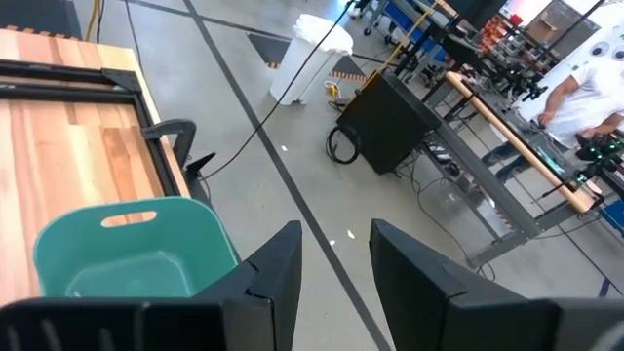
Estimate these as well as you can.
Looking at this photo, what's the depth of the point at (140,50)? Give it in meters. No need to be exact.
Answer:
About 2.05 m
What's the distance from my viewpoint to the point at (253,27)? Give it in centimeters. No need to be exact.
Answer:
About 303 cm
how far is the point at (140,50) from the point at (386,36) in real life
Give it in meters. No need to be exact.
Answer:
About 3.61 m
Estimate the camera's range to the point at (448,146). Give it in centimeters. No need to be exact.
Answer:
About 234 cm
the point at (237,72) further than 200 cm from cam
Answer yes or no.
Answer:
Yes
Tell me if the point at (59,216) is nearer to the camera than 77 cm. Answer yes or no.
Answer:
Yes
